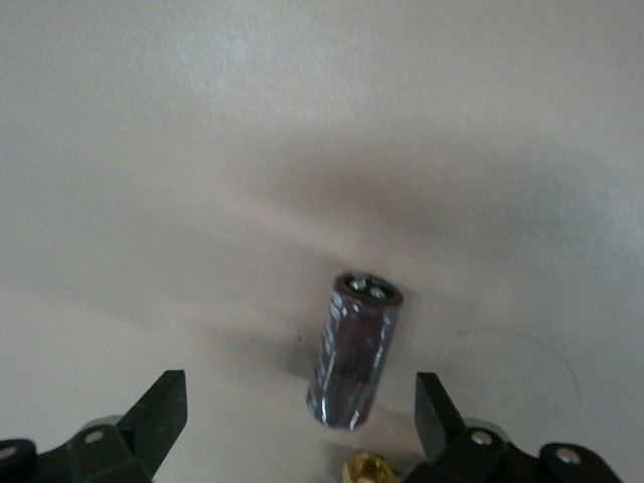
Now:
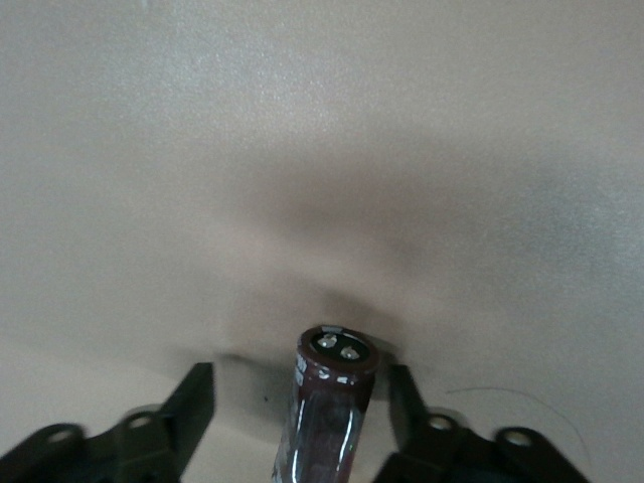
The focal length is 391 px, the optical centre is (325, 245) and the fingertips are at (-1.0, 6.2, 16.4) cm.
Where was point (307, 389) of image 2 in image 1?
[341, 321]
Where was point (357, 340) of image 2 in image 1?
[383, 285]
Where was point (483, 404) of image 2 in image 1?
[491, 344]
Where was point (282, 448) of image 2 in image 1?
[316, 375]
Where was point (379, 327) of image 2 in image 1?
[402, 276]
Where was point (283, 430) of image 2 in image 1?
[316, 362]
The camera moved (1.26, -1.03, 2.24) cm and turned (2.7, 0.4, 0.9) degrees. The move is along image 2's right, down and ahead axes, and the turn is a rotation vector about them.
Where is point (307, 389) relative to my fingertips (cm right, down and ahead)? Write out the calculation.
Same point in image 1: (341, 321)
Lens distortion: small
Without the rotation = (341, 321) rotated by (-2.7, -0.4, -0.9) degrees = (340, 340)
Shift in y = 340 - 389 = -49 px
Pixels from centre = 340 - 245 = 95 px
Depth = (focal length * move down - pixels from centre * move ahead) / shift = (391 * (-1.03) - 95 * 2.24) / (-49) = (-402.73 - 212.8) / (-49) = -615.53 / (-49) = 12.6 cm
Right of the camera = (x - centre x) * depth / focal length = (307 - 325) * 12.6 / 391 = -0.6 cm
Down from the camera = (y - centre y) * depth / focal length = (389 - 245) * 12.6 / 391 = 4.6 cm
Offset = (right, down, depth) - fingertips = (-0.6, 4.6, 12.6) - (-1.0, 6.2, 16.4) = (0.4, -1.6, -3.8) cm
Between the fingers? no
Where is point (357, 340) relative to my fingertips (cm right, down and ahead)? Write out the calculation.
Same point in image 1: (383, 285)
Lens distortion: small
Without the rotation = (383, 285) rotated by (-2.7, -0.4, -0.9) degrees = (381, 303)
Shift in y = 303 - 340 = -37 px
Pixels from centre = 303 - 245 = 58 px
Depth = (focal length * move down - pixels from centre * move ahead) / shift = (391 * (-1.03) - 58 * 2.24) / (-37) = (-402.73 - 129.92) / (-37) = -532.65 / (-37) = 14.4 cm
Right of the camera = (x - centre x) * depth / focal length = (357 - 325) * 14.4 / 391 = 1.2 cm
Down from the camera = (y - centre y) * depth / focal length = (340 - 245) * 14.4 / 391 = 3.5 cm
Offset = (right, down, depth) - fingertips = (1.2, 3.5, 14.4) - (-1.0, 6.2, 16.4) = (2.2, -2.7, -2.0) cm
Between the fingers? no
